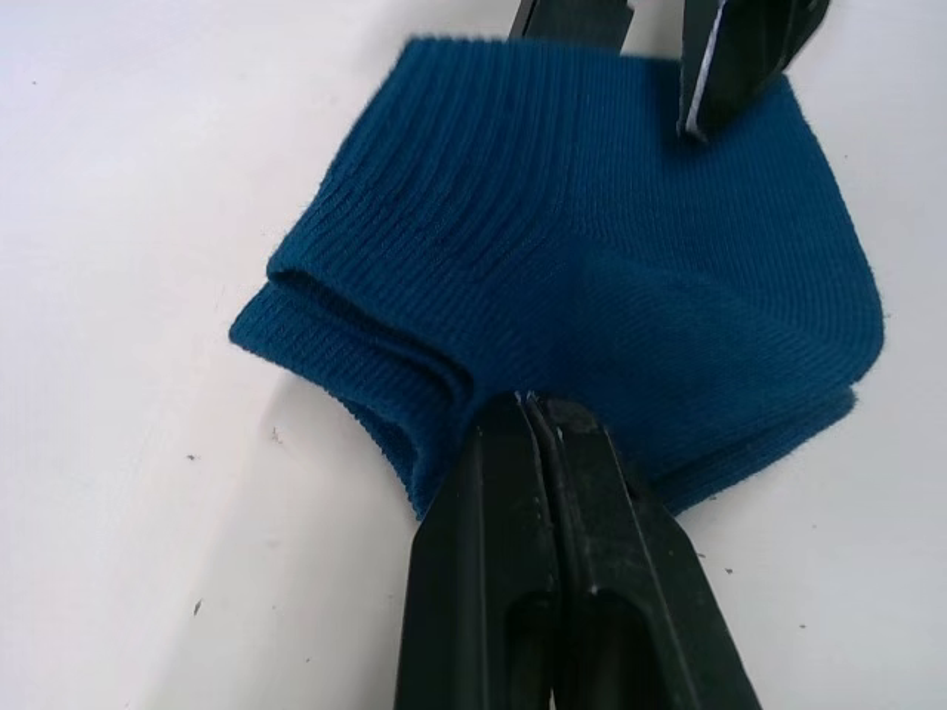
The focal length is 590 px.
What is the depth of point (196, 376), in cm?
13.1
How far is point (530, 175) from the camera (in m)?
0.11
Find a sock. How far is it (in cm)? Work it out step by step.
Location: (514, 228)
Endpoints: (268, 277), (870, 277)
Size in pixels = 870 − 268 = 602 px
True size ≈ 10.8 cm
Depth = focal length × true size / size in pixels = 590 × 10.8 / 602 = 10.6 cm
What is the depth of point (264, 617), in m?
0.10
